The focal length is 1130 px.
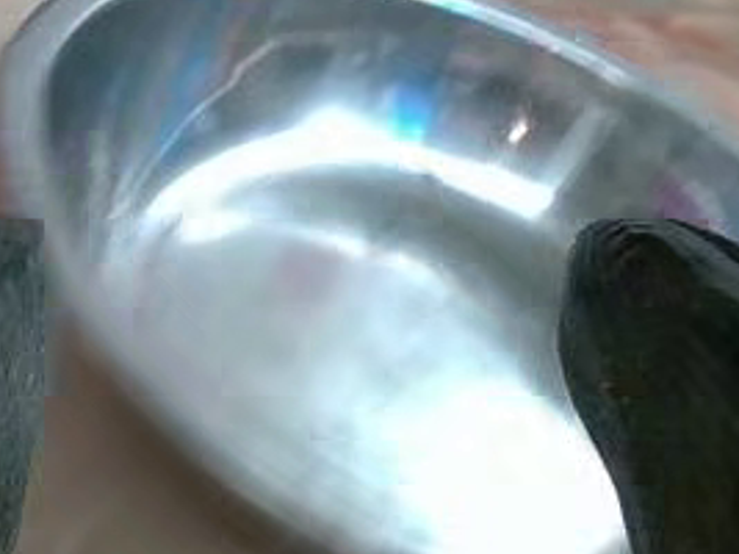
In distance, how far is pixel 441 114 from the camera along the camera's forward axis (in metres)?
0.272

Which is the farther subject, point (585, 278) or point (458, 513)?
point (458, 513)

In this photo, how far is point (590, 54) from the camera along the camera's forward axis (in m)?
0.271

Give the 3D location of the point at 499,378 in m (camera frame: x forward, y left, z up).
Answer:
(0.242, -0.026, -0.021)

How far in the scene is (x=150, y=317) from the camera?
215 mm

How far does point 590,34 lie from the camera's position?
1.378ft

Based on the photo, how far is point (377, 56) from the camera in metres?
0.263

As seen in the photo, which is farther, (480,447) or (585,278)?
(480,447)

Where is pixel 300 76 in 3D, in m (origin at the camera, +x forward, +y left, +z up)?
(0.254, 0.016, 0.046)

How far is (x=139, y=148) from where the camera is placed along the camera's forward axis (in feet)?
0.719

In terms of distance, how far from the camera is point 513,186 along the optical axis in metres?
0.276

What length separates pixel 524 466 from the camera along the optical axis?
0.738 feet

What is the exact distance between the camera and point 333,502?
14.8 centimetres

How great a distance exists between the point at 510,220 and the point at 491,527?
8.7 cm

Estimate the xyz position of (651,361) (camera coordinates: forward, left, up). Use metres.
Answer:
(0.091, -0.022, -0.006)

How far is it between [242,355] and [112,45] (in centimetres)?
6.6

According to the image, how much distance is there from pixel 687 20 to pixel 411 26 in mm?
239

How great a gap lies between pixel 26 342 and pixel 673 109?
0.671ft

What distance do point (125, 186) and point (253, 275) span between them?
35 mm

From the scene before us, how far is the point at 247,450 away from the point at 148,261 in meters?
0.077
